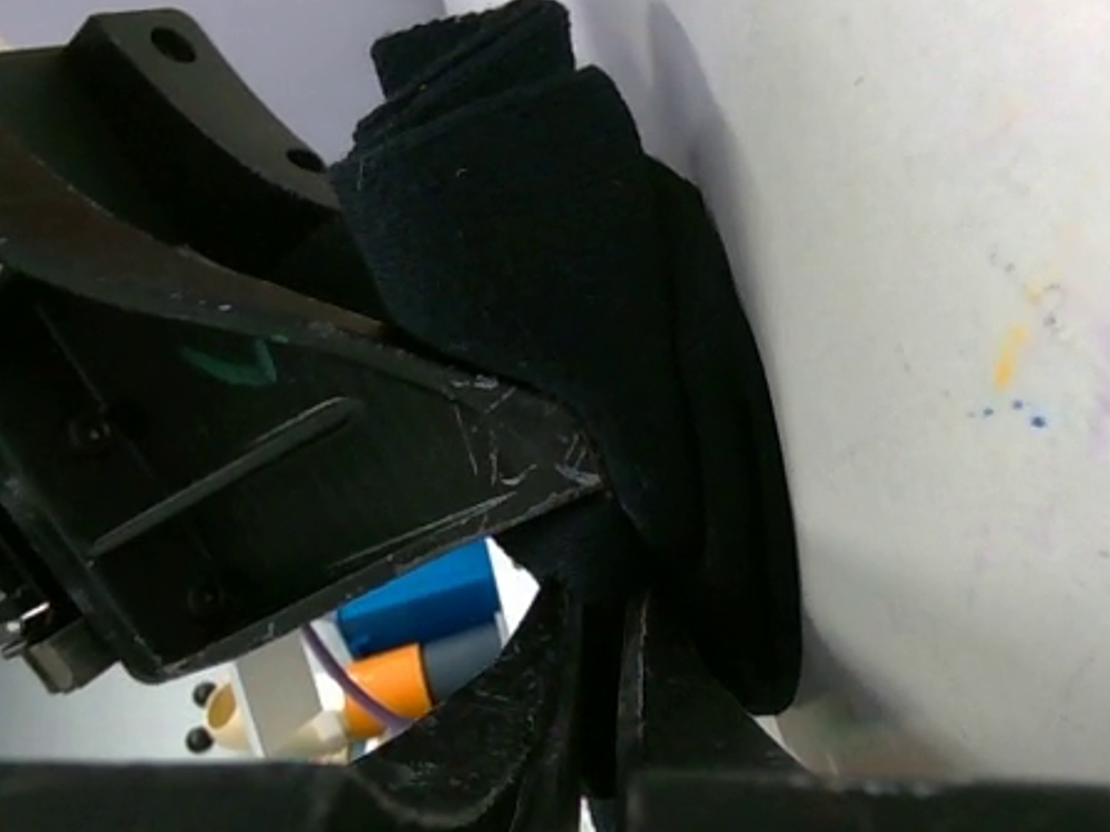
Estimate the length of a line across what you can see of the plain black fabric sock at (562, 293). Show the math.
True size ~ 9.7 cm
Edge pixels: (428, 25), (770, 709)
Size in pixels = sqrt((770 - 428)**2 + (709 - 25)**2) = 765 px
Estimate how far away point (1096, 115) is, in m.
0.045
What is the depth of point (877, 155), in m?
0.069
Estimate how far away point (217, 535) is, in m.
0.148
